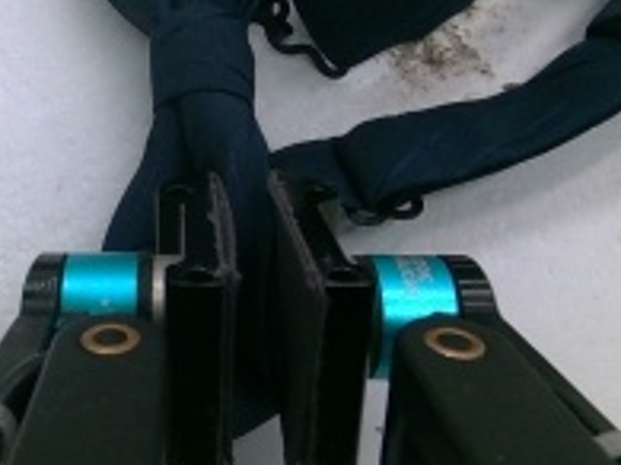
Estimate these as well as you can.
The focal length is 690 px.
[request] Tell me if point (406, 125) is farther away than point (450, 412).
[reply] Yes.
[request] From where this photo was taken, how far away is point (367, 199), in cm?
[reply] 9.9 centimeters.
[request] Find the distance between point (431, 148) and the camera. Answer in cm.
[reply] 9.8 centimeters.
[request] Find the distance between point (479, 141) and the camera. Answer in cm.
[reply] 10.0 centimeters.
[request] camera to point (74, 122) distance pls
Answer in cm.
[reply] 12.6 centimeters.
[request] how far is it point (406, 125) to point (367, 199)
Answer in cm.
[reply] 1.1 centimeters.
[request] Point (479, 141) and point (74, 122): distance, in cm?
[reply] 7.3 centimeters.
